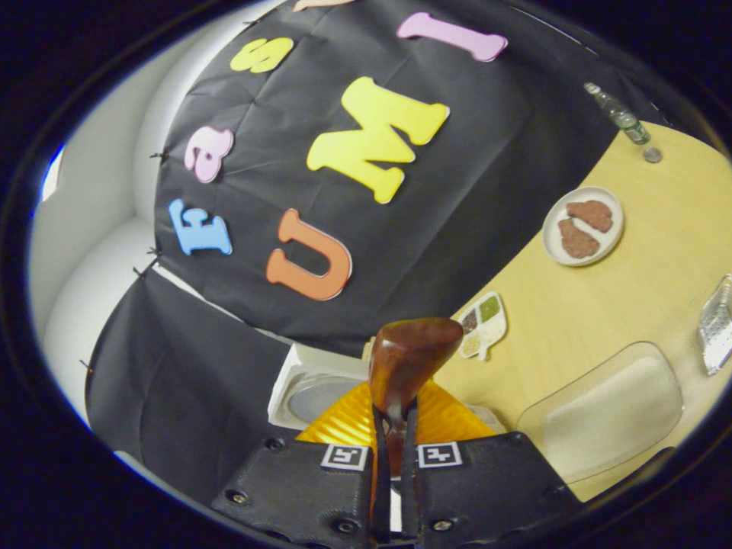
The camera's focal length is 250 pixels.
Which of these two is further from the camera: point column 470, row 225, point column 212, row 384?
Point column 212, row 384
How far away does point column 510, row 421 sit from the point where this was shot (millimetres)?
Approx. 313 millimeters
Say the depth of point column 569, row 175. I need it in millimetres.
Approx. 437 millimeters
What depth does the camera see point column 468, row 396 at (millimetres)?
Approx. 473 millimeters
